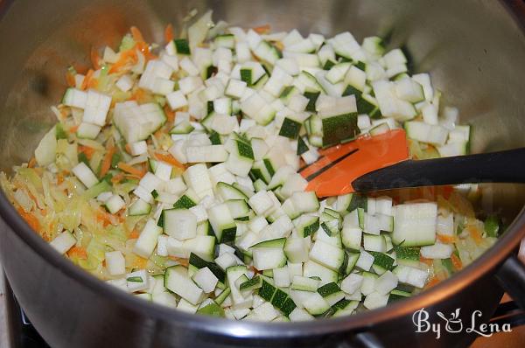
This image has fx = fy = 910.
Input: Is the width of the white zucchini flesh located at column 415, row 224 above 0.5 inches? Yes or no?
Output: yes
Input: Could you estimate how far the white zucchini flesh located at column 415, row 224 is from the camera in inches? No need to be exact.
Output: roughly 20 inches
Input: depth from camera for the zucchini cube with green skin located at column 222, row 223
[inches] No need to be exact.
Output: roughly 19 inches
Input: Camera-to-shredded carrot located at column 107, row 160 range in inches? No need to be exact.
Output: roughly 21 inches
